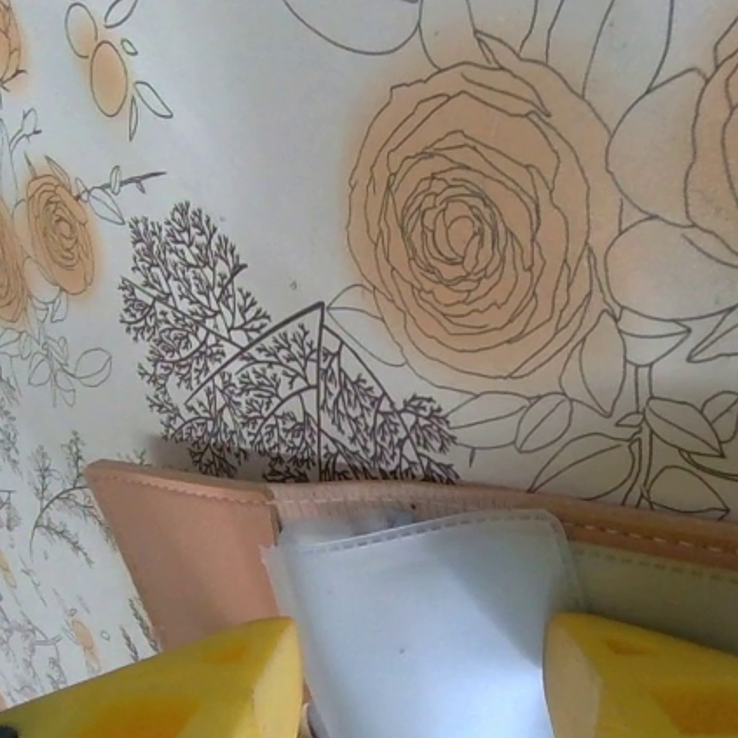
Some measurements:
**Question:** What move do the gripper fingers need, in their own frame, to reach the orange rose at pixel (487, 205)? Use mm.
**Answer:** 7 mm to the right, 57 mm up and 14 mm forward to reach the orange rose at pixel (487, 205).

